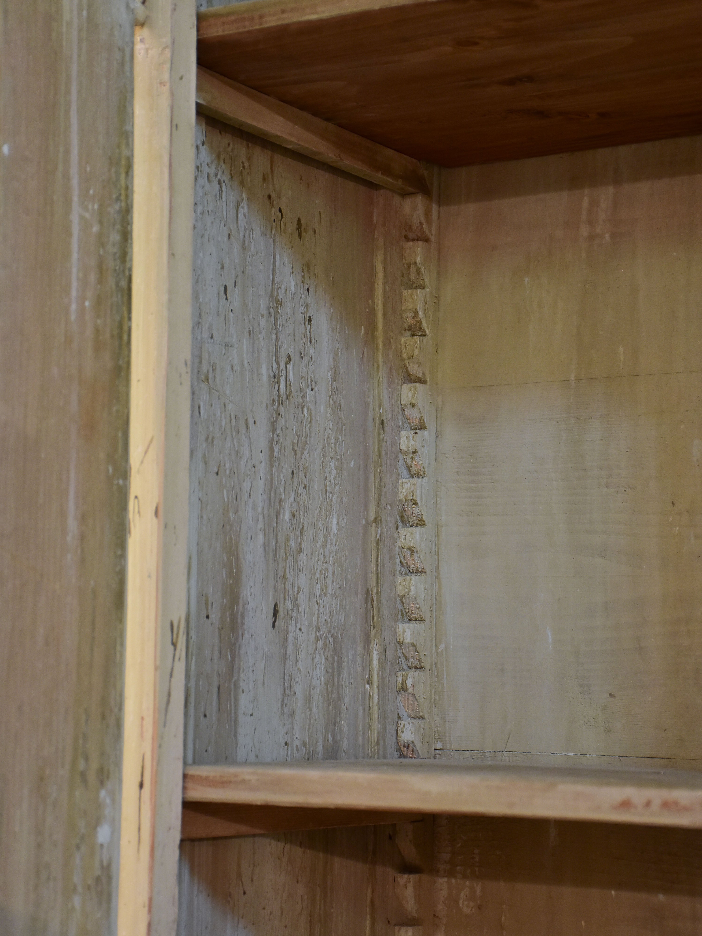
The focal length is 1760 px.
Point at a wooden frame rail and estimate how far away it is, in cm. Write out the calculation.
Location: (306, 135)
Edge pixels: (198, 88), (428, 187)
Size in the image = √((428 − 198)² + (187 − 88)²) = 250 px
Physical size ≈ 18.6 cm
Distance = focal length × physical size / size in the image = 1760 × 18.6 / 250 = 130.9 cm
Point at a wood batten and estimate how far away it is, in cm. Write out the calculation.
Location: (272, 819)
Edge pixels: (183, 821), (420, 817)
Size in the image = √((420 − 183)² + (821 − 817)²) = 237 px
Physical size ≈ 16.5 cm
Distance = focal length × physical size / size in the image = 1760 × 16.5 / 237 = 122.5 cm
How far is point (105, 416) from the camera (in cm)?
115.6
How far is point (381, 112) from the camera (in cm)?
130.8
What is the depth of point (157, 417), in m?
1.153
